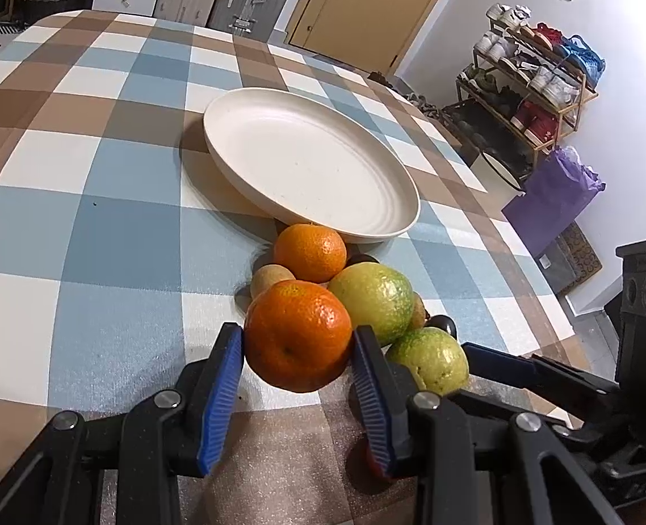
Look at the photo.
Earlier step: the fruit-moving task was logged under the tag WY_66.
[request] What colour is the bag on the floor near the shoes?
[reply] The bag is purple.
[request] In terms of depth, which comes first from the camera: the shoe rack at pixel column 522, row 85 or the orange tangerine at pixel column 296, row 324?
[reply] orange tangerine
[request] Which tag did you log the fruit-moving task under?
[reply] The tag WY_66.
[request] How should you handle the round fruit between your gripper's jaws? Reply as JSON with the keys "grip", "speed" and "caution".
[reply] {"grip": "gentle, with both pads centred on its sides", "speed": "slow", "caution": "avoid squashing it or knocking the fruit beside it"}
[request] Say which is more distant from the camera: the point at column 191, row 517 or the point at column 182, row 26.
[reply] point at column 182, row 26
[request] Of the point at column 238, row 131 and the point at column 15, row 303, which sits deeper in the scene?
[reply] point at column 238, row 131
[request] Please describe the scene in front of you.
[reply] A table with a checked cloth holds a group of fruit and an empty oval plate, and the gripper's jaws are reaching in around the fruit. Beyond the table, a rack of shoes stands by the wall with a few items on the floor near it.
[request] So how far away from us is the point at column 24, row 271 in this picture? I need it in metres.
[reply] 0.150
